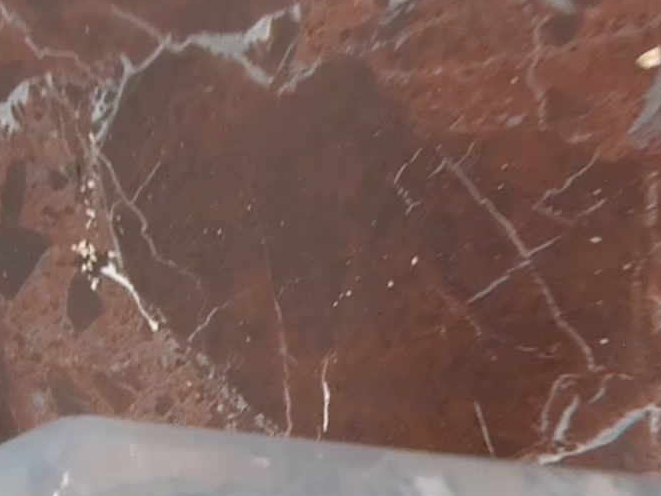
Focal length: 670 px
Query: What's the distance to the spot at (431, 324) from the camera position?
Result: 18.8 cm
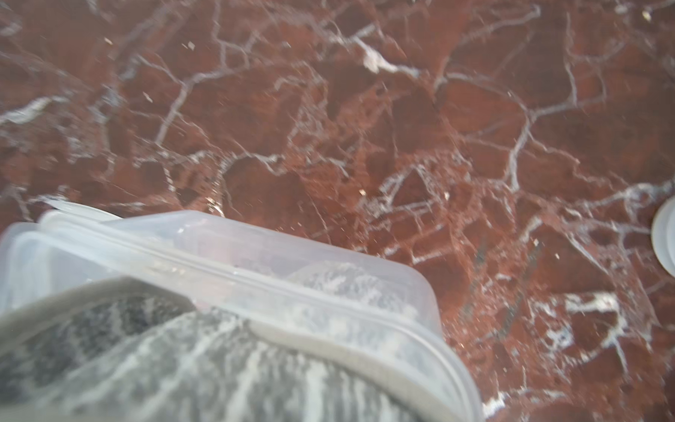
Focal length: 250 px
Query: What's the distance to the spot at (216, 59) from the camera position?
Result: 31.2 cm
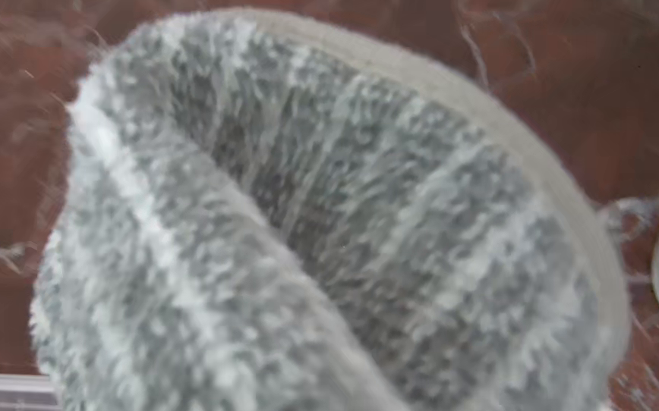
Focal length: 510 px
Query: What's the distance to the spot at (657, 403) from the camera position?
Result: 32.9 cm
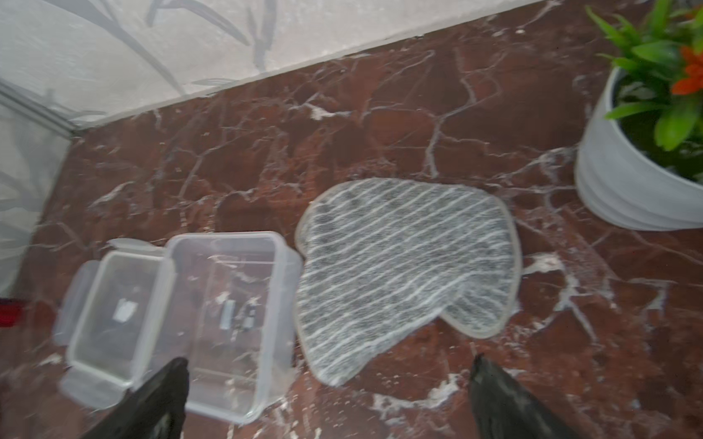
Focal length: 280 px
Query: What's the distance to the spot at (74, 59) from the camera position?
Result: 50.8 cm
